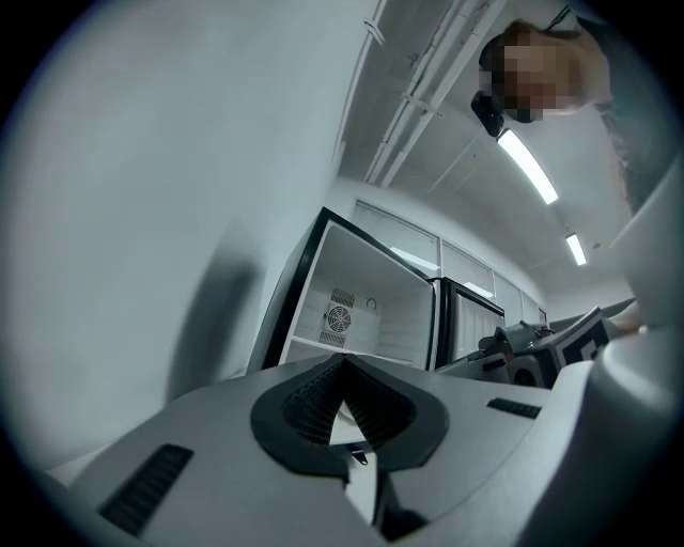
the fridge at pixel (374, 311) depth value: 59.3 centimeters
estimated depth of the surface at (351, 203): 160.0 centimeters
the surface at (304, 309)-the surface at (323, 223) closer to camera: The surface at (323, 223)
